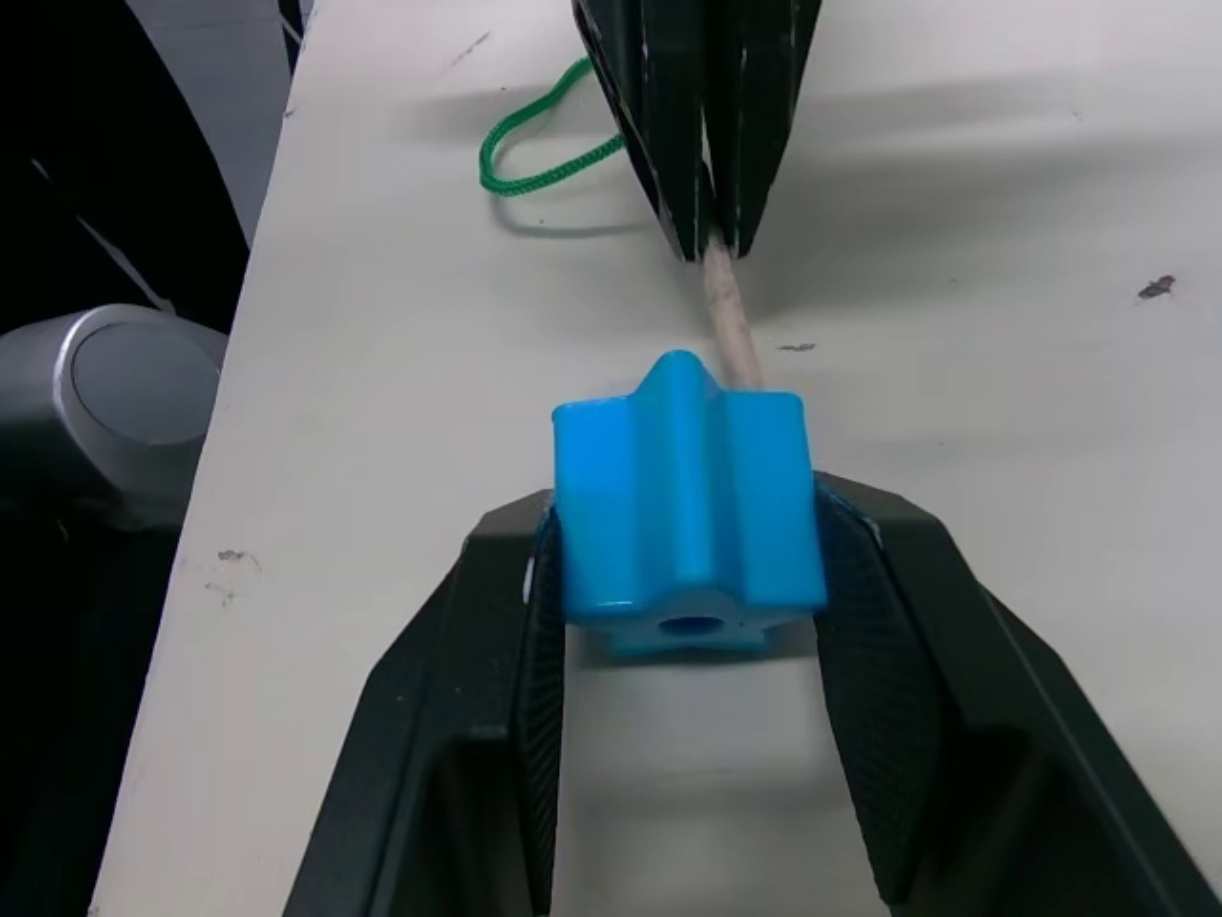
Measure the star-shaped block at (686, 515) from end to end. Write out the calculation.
Real size ≈ 3.5 cm
Edge pixels: (670, 352), (700, 647)
Size in the image = sqrt((700 - 670)^2 + (647 - 352)^2) = 297 px
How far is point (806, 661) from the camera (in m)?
0.09
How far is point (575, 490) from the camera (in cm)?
8.8
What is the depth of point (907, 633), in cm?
6.4
